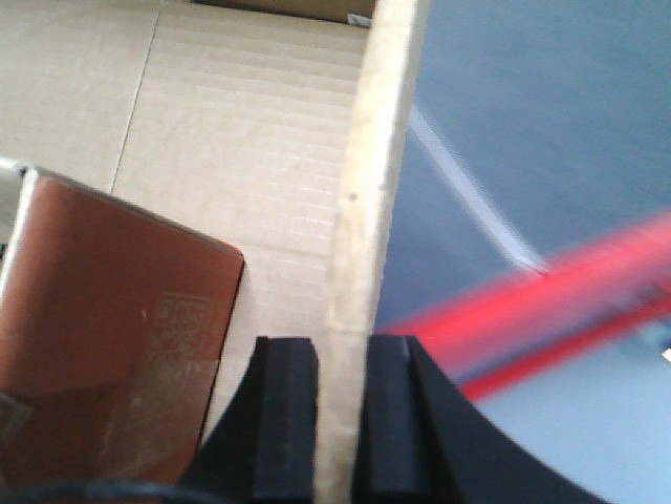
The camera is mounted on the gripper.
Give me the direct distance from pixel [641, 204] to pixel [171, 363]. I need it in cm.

62.4 cm.

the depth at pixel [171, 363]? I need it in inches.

8.6 in.

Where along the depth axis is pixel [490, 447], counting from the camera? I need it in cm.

7.4 cm.

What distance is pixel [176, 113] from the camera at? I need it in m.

0.302 m.

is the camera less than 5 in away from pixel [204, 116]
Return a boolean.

False

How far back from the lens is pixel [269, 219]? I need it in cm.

28.5 cm.

